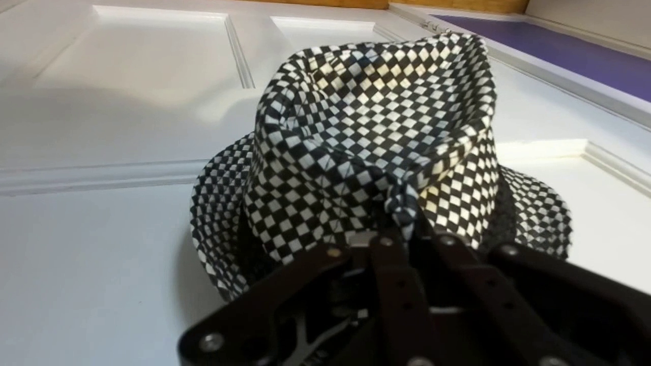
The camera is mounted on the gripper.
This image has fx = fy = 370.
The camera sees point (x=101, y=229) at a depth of 0.265m.
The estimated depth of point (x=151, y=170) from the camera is 0.319m.
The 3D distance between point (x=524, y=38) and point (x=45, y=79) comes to 1.057m.
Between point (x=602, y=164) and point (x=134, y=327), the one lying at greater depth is point (x=602, y=164).
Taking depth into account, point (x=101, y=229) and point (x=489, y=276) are 0.263m apart.
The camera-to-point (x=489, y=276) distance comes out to 0.100m.
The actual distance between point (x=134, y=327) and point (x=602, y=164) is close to 0.475m.
